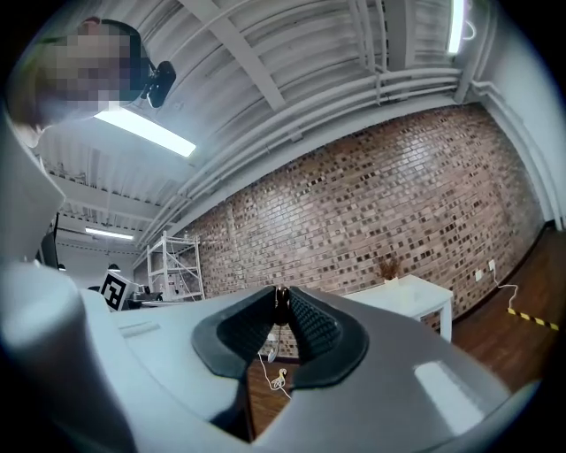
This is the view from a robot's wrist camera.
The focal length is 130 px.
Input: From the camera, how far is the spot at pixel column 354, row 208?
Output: 1.18m
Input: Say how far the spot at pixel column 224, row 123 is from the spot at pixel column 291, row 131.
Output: 0.86m
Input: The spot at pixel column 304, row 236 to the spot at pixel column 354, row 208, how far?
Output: 0.56m
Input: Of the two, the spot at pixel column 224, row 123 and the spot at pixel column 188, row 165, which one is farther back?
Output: The spot at pixel column 188, row 165
